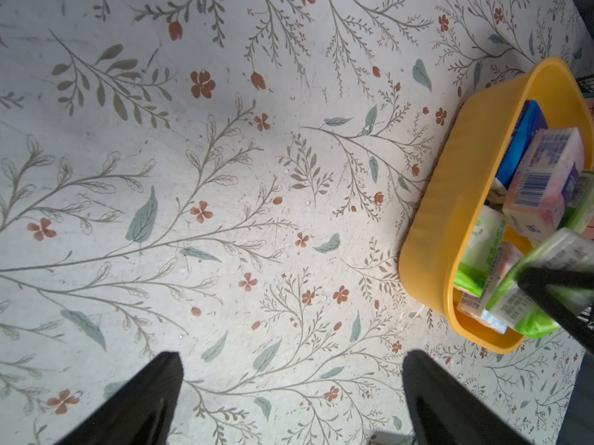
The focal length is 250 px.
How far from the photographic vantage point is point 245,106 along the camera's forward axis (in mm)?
177

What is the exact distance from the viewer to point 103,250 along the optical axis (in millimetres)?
151

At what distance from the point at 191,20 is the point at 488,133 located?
0.798ft

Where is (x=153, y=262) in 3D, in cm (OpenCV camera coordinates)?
(-9.7, 2.5, 16.4)

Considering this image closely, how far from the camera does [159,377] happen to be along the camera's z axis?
79 mm

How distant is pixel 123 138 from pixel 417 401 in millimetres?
190

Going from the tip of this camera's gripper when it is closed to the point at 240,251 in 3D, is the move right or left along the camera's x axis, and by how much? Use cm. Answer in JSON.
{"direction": "left", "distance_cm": 4.0}

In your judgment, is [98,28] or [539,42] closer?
[98,28]

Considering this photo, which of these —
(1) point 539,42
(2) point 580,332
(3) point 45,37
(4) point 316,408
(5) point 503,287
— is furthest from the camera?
(1) point 539,42

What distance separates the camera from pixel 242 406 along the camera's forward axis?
0.679 feet

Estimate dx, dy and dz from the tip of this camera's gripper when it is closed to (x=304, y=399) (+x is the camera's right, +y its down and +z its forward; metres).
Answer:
(0.010, 0.105, 0.139)

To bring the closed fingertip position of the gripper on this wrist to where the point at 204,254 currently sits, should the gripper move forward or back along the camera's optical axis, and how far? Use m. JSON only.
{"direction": "forward", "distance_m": 0.083}

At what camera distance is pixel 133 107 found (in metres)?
0.148

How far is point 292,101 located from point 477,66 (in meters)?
0.228

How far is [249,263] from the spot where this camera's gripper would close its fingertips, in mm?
106

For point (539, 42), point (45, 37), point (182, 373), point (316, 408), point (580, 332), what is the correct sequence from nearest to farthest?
point (182, 373)
point (45, 37)
point (580, 332)
point (316, 408)
point (539, 42)

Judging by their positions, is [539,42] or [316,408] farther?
[539,42]

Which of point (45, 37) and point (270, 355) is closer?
point (45, 37)

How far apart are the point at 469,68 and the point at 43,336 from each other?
0.420 m

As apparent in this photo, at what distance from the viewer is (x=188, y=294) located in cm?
17.7

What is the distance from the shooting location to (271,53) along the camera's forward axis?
0.591ft

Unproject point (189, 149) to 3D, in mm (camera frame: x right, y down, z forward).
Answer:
(-73, -46, 165)

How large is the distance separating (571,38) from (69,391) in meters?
0.646

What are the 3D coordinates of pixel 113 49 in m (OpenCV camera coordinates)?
(-0.107, -0.094, 0.140)

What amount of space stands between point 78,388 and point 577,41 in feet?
2.160

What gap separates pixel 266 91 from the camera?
0.183m

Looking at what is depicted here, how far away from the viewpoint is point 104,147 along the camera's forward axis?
14.5 cm
